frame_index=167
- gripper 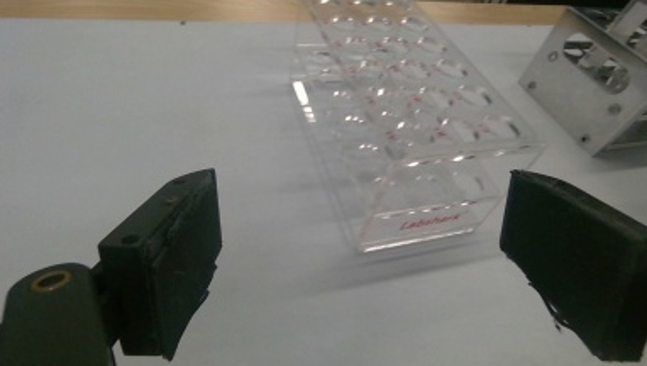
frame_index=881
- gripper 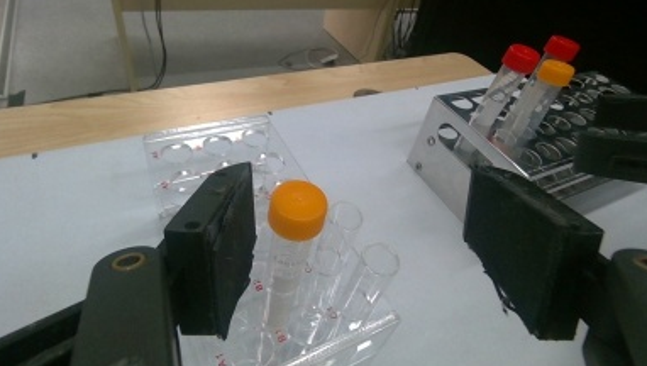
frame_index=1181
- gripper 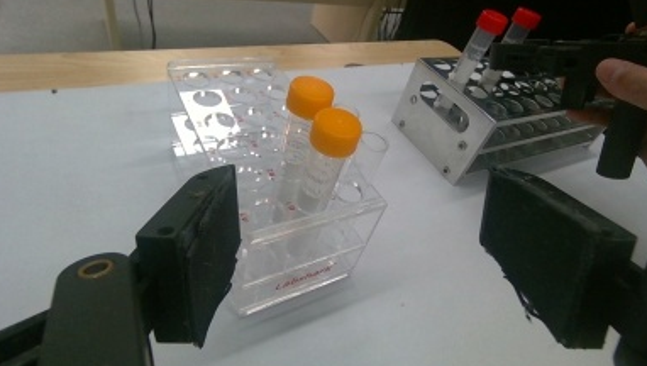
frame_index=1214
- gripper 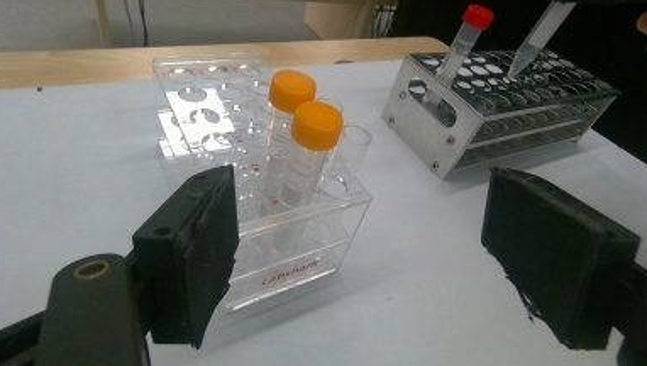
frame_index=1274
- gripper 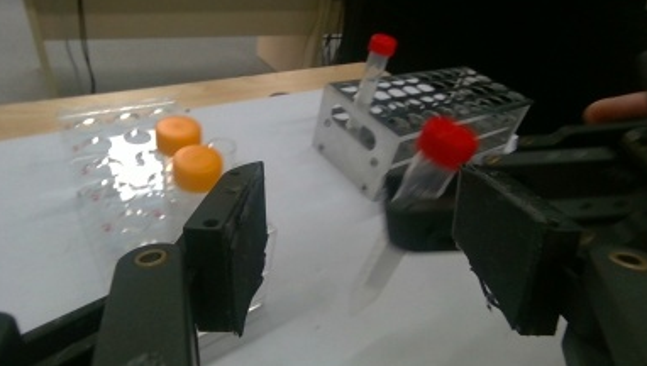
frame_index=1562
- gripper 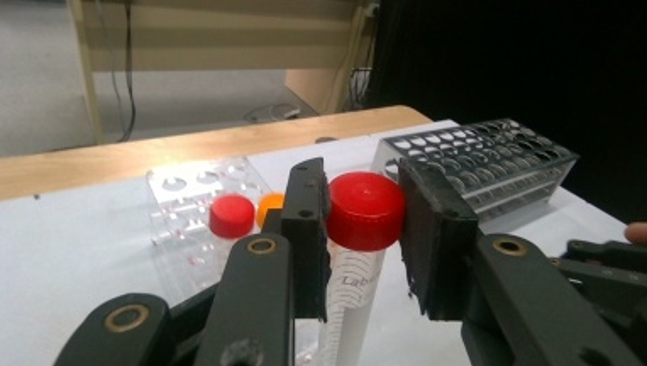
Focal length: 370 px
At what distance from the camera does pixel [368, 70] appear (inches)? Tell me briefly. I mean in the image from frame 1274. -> Roughly 12.7 inches from the viewpoint.
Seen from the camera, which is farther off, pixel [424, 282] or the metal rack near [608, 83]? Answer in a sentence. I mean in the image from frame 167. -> The metal rack near [608, 83] is more distant.
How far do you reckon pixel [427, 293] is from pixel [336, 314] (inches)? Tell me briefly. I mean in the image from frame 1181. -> Looks like 2.7 inches.
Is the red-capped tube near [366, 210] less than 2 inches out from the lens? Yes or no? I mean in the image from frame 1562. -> no
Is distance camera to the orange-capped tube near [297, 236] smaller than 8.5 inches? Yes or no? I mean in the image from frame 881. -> yes
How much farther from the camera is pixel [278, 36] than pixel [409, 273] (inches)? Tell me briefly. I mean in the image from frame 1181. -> 72.3 inches.
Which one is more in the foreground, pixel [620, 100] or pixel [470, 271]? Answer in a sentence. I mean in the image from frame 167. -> Pixel [470, 271] is closer to the camera.
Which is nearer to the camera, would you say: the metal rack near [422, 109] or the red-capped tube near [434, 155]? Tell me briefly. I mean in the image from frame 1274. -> Looks like the red-capped tube.
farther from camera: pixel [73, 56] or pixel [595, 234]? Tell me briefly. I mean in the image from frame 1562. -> Pixel [73, 56], by depth.
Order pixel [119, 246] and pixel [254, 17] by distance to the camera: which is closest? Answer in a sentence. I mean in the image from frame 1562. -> Pixel [119, 246] is closer.
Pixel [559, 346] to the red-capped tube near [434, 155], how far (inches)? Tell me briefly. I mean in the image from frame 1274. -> 8.6 inches
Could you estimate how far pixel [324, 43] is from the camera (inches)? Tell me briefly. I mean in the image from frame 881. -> 84.0 inches.
